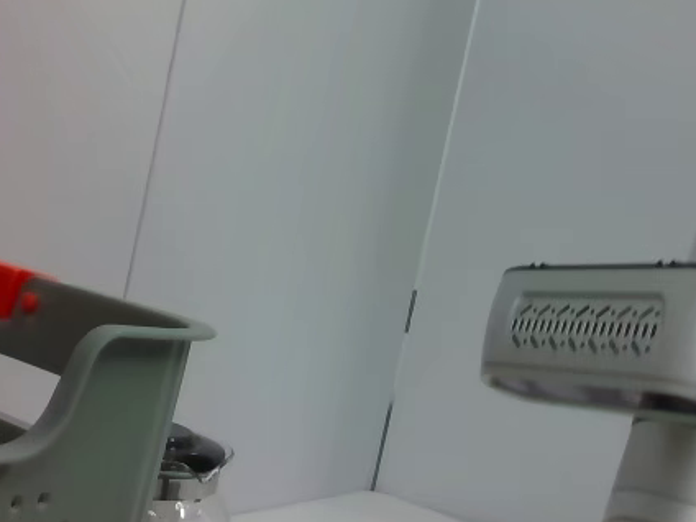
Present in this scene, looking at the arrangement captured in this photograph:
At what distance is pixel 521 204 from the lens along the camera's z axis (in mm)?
984

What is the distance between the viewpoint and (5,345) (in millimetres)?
437

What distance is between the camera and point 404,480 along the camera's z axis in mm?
997

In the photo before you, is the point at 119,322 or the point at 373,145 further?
the point at 373,145

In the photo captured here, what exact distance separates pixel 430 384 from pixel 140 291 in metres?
0.400

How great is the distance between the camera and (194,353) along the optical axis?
29.31 inches

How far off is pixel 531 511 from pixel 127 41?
0.570 meters

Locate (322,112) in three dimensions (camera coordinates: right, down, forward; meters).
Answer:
(-0.021, -0.124, 0.835)

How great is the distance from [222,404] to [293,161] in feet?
0.667

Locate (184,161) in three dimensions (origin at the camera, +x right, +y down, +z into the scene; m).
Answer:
(-0.115, -0.070, 0.703)

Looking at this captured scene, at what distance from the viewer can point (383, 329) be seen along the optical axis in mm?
981

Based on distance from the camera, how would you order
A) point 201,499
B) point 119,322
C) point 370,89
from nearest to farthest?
point 119,322
point 201,499
point 370,89

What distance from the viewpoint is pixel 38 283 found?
1.424ft

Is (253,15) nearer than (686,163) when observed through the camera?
Yes

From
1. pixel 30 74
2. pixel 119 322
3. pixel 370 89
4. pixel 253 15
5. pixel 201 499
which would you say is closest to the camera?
pixel 119 322

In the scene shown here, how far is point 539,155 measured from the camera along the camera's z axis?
3.226 feet

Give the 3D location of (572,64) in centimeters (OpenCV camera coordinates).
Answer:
(21.9, -19.2, 98.1)

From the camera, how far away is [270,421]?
2.763 feet

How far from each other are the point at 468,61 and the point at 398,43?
0.137 metres

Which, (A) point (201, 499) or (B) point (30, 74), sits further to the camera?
(B) point (30, 74)

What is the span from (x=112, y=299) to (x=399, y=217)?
1.935 feet

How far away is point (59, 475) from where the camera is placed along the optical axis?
306 millimetres

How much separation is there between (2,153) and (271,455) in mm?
385
